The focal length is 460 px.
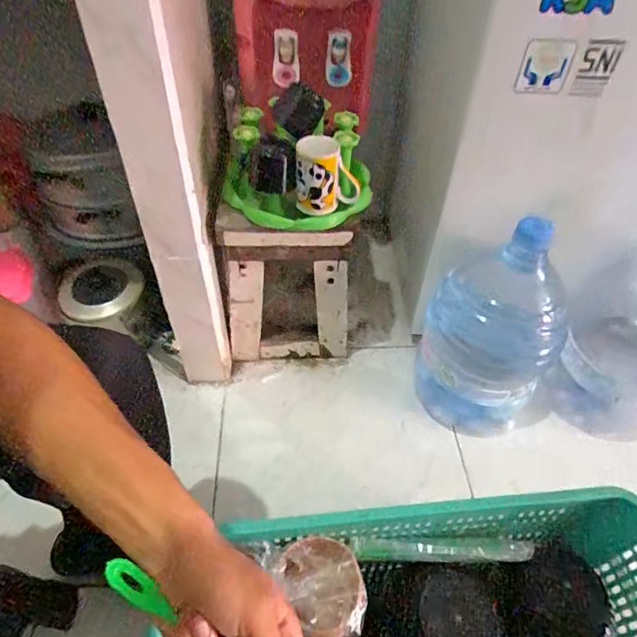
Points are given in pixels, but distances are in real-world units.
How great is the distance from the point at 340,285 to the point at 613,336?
22.59 inches

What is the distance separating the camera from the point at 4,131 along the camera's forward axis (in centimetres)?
96.5

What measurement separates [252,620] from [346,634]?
28.6cm

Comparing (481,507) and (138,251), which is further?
(138,251)

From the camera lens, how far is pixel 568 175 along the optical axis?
1.08 metres

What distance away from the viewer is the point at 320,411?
103.0cm

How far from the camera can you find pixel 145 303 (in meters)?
1.06

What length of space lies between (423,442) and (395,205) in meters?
0.69

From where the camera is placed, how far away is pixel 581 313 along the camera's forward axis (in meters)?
0.97

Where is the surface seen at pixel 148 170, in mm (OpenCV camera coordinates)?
(-249, -216, 671)

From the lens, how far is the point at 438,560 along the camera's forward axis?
1.957 feet

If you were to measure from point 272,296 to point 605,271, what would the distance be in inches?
26.81

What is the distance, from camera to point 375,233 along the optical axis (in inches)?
56.38

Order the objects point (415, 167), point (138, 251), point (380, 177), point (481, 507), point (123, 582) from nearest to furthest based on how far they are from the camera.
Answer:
point (123, 582) → point (481, 507) → point (138, 251) → point (415, 167) → point (380, 177)

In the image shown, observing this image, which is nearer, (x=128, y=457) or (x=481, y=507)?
(x=128, y=457)

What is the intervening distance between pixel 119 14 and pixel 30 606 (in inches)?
28.91

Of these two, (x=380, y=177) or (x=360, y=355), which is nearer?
(x=360, y=355)

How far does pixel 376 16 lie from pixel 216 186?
0.36 meters

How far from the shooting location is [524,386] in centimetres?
84.8

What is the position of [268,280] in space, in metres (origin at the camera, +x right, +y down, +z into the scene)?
(-0.098, -0.075, 0.899)

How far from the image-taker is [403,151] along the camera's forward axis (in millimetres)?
1078

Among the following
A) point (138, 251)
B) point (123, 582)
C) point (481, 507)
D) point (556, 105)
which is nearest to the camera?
point (123, 582)

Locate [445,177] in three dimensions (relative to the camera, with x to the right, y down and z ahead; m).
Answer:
(0.307, -0.341, 1.107)
